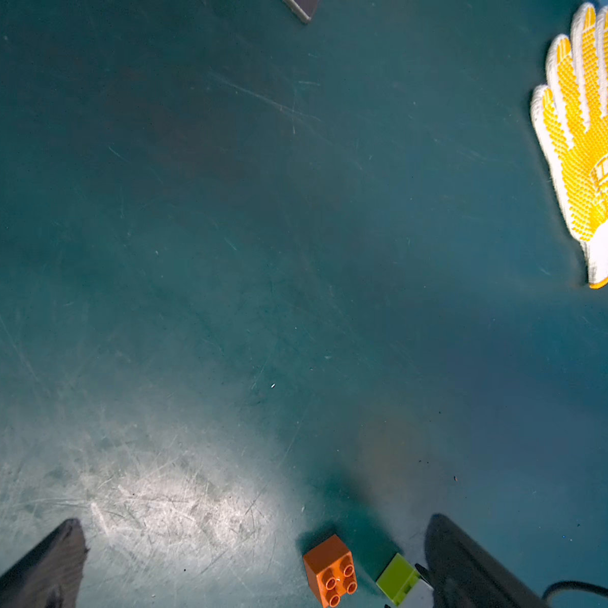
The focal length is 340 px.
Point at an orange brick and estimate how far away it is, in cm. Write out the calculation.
Location: (329, 566)
Endpoints: (310, 587), (352, 559)
Size in the image = √((352 − 310)² + (587 − 559)²) = 50 px
Actual size ≈ 3.6 cm
Depth = focal length × actual size / size in the image = 340 × 3.6 / 50 = 24.5 cm
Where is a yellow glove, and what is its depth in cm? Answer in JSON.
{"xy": [582, 110], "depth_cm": 28.8}
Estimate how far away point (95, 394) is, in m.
0.182
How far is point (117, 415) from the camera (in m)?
0.188
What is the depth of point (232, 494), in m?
0.225
